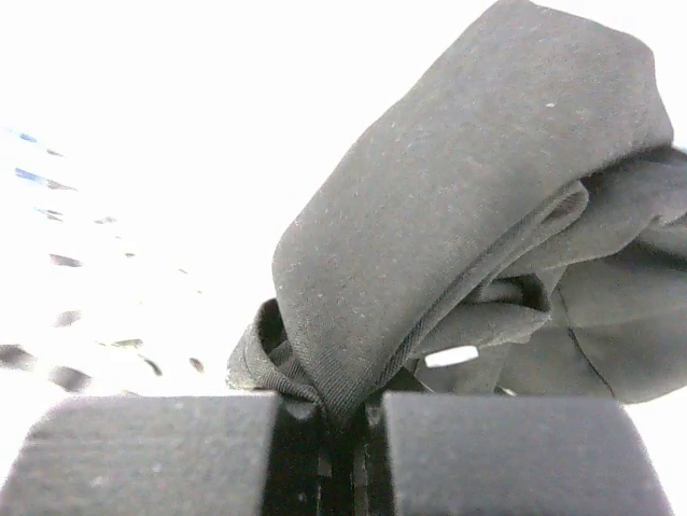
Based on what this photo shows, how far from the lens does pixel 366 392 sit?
7.9cm

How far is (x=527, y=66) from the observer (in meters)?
0.118

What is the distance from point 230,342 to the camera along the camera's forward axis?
2.017 ft

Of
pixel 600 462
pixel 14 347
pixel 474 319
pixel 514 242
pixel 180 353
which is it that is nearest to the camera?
pixel 600 462

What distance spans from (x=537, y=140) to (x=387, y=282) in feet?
0.177

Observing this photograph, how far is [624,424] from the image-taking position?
3.2 centimetres

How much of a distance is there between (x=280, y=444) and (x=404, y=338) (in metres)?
0.057

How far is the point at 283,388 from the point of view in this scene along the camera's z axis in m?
0.080

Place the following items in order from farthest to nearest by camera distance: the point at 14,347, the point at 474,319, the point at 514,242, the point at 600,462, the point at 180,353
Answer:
the point at 180,353 → the point at 14,347 → the point at 474,319 → the point at 514,242 → the point at 600,462

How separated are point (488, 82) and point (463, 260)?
0.186 feet

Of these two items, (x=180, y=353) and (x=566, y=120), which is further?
(x=180, y=353)

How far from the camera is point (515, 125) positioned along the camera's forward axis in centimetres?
10.9

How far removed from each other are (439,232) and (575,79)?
6.0 cm

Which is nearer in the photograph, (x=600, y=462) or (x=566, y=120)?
(x=600, y=462)

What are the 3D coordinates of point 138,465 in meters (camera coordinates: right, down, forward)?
(-0.015, 0.015, 0.031)

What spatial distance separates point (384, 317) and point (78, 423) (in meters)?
0.069

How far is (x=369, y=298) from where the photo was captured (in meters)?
0.098

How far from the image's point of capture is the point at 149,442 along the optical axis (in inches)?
1.26

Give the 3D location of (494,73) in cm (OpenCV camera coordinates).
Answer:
(4.3, -5.3, 12.0)

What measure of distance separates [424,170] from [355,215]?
0.021 meters

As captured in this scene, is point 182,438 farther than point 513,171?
No

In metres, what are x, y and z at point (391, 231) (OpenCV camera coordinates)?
(0.012, -0.007, 0.105)

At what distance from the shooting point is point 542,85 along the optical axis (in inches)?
4.49
